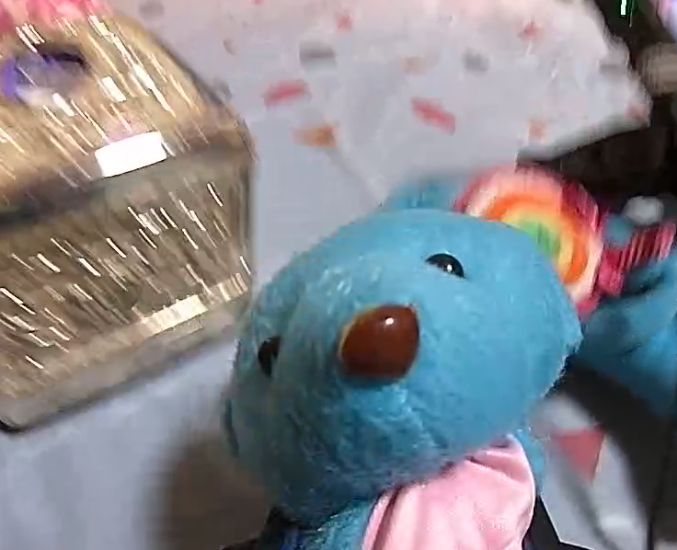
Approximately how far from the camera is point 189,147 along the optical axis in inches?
6.46

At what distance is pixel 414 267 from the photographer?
3.52 inches

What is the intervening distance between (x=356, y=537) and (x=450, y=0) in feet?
1.821

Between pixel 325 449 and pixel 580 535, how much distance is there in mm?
141

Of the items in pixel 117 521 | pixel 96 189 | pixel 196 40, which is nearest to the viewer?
pixel 96 189

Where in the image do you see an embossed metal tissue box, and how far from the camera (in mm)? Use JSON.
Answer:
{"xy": [81, 223], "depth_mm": 150}

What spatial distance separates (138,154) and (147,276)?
0.040 metres

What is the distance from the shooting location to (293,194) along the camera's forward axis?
1.025 feet

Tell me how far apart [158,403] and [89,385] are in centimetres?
3.1

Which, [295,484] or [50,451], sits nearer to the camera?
[295,484]

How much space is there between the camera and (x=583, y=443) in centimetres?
20.2

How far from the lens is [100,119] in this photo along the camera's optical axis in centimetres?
16.3

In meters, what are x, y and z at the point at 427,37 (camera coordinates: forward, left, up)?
(0.485, -0.075, 0.221)

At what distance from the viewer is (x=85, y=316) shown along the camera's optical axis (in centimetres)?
16.8

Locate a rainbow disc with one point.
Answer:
(537, 221)

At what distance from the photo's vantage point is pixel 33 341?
0.160 metres

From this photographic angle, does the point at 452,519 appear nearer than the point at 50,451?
Yes

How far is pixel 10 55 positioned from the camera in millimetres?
202

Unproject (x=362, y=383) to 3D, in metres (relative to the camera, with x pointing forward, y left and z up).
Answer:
(0.080, -0.003, -0.016)
